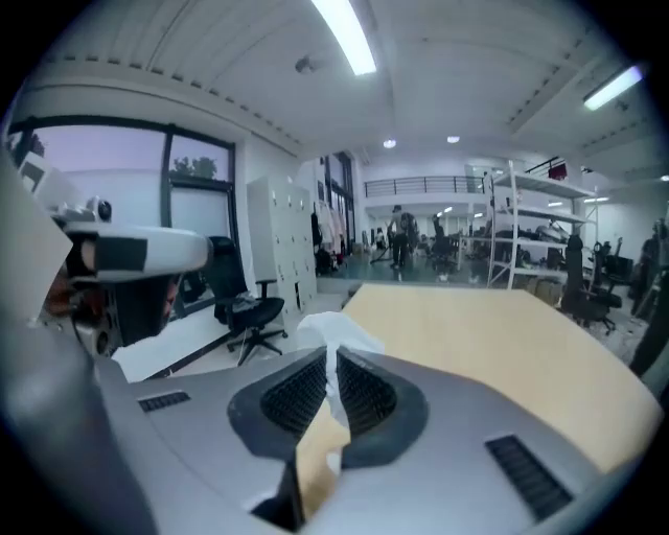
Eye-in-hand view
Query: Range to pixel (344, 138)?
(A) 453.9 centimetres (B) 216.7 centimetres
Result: B
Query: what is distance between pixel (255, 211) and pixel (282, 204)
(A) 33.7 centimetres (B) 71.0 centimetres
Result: A
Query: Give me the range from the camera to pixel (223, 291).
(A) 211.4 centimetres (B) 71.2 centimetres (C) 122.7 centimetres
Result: C
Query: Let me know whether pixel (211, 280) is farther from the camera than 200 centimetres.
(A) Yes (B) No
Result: B
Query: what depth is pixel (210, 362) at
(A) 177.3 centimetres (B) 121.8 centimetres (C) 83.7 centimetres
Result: B
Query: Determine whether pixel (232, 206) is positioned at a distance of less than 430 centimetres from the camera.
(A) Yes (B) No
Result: A
